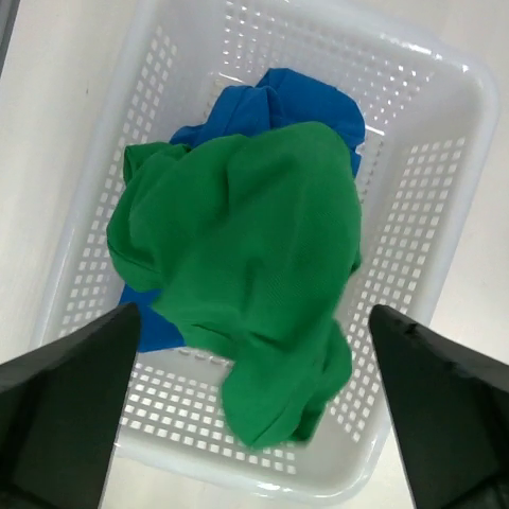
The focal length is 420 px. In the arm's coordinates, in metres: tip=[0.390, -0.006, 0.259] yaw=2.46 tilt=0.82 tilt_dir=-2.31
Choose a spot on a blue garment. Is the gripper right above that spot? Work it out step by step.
Blue garment: at (287, 98)
Where the gripper would land: (249, 283)
Gap right in the picture ≈ 0.032 m
Gap up in the picture ≈ 0.140 m
Picture right, in the arm's axes = (cos(yaw), sin(yaw)) = (cos(2.46), sin(2.46)) = (-0.777, 0.630)
Picture up, in the arm's axes = (-sin(yaw), cos(yaw)) = (-0.630, -0.777)
Move = gap right × picture right + gap up × picture up = 0.032 × (-0.777, 0.630) + 0.140 × (-0.630, -0.777) = (-0.113, -0.089) m
Target = tip + move = (0.390, -0.006) + (-0.113, -0.089) = (0.277, -0.095) m
Length of the move = √((-0.113)² + (-0.089)²) = 0.144 m
Lined up (within 0.02 m)? 0.144 ≥ 0.02, so no
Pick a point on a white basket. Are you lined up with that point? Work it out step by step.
White basket: at (426, 100)
Where the gripper would land: (249, 283)
Gap right in the picture ≈ 0.143 m
Gap up in the picture ≈ 0.141 m
Picture right, in the arm's axes = (cos(yaw), sin(yaw)) = (cos(2.46), sin(2.46)) = (-0.777, 0.630)
Picture up, in the arm's axes = (-sin(yaw), cos(yaw)) = (-0.630, -0.777)
Move = gap right × picture right + gap up × picture up = 0.143 × (-0.777, 0.630) + 0.141 × (-0.630, -0.777) = (-0.200, -0.019) m
Target = tip + move = (0.390, -0.006) + (-0.200, -0.019) = (0.190, -0.025) m
Length of the move = √((-0.200)² + (-0.019)²) = 0.201 m
Lined up (within 0.02 m)? 0.201 ≥ 0.02, so no
